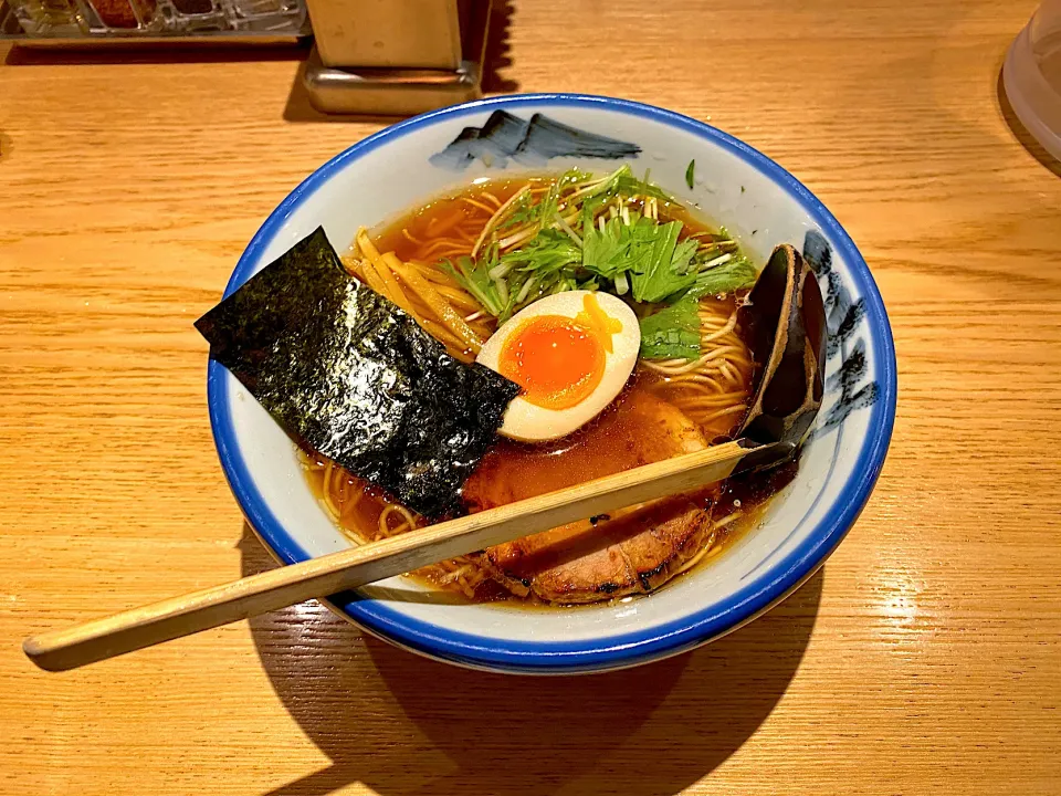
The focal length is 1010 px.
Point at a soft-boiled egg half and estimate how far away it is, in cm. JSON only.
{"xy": [563, 360], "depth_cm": 33.9}
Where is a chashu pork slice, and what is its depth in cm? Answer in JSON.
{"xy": [600, 538], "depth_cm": 29.4}
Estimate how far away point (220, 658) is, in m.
0.31
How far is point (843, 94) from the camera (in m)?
0.46
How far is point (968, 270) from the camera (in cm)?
39.4
